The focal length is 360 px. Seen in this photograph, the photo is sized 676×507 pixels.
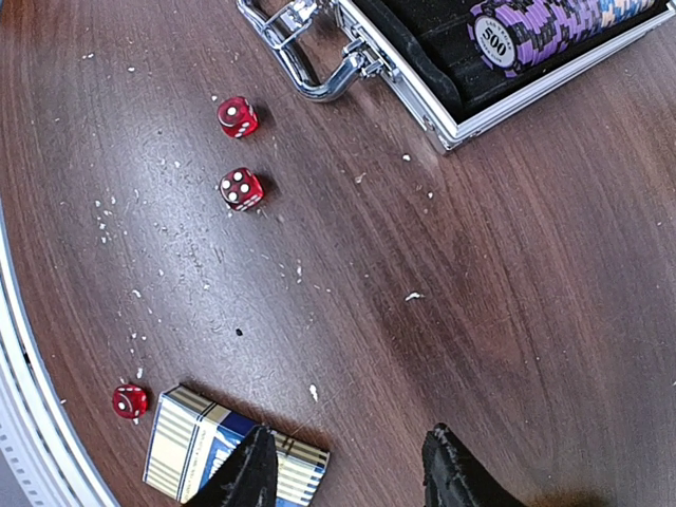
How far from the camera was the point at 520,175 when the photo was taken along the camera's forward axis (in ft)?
0.539

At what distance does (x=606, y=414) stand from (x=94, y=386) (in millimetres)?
316

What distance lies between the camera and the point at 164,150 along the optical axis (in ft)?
0.586

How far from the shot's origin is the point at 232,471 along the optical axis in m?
0.067

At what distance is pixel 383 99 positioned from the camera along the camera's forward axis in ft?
0.558

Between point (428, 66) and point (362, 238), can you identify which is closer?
point (428, 66)

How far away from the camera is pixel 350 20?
0.483 feet

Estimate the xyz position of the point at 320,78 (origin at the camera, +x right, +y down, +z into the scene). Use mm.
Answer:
(-12, -90, 173)

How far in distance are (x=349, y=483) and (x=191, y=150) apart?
0.656 feet

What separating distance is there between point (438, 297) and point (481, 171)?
65 millimetres

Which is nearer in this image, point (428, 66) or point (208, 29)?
point (428, 66)

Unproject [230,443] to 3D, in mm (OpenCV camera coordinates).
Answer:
(-55, 93, 152)

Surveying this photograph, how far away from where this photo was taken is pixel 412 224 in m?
0.168

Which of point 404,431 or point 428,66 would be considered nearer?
point 428,66

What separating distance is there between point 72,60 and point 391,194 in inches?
9.99

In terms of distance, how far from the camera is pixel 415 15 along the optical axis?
0.164 m

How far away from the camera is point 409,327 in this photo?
0.548 feet

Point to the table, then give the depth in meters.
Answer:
(496, 318), 0.164 meters
